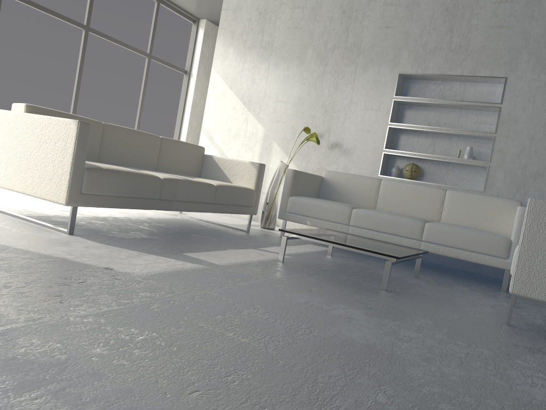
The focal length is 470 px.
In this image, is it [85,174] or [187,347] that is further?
[85,174]

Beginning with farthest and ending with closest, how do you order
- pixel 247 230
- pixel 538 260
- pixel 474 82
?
pixel 474 82 > pixel 247 230 > pixel 538 260

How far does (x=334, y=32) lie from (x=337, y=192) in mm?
1666

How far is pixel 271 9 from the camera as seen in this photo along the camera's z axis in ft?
16.9

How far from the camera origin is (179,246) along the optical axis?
2696 mm

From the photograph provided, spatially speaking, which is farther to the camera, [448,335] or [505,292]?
[505,292]

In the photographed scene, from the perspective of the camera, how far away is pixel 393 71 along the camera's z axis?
4.47m

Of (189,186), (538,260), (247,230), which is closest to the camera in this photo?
(538,260)

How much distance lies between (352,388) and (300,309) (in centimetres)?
65

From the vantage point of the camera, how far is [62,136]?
2.43 meters

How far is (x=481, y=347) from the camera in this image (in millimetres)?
1730

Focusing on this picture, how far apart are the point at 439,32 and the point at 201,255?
3151mm

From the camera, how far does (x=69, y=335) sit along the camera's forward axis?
45.9 inches

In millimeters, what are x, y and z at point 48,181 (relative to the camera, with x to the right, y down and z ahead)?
(-1171, -121, 2470)

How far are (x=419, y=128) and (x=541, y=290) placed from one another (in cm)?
251

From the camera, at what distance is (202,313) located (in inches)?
60.4

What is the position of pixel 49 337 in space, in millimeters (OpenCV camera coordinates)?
(-536, 317, 1136)

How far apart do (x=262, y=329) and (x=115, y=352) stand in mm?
498

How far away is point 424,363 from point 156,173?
7.07 feet

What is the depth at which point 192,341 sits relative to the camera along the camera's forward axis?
1.27 metres

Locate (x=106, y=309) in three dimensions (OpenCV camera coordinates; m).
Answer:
(-0.49, 0.31, 1.40)

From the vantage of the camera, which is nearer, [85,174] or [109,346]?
[109,346]

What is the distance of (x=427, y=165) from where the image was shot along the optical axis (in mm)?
4490
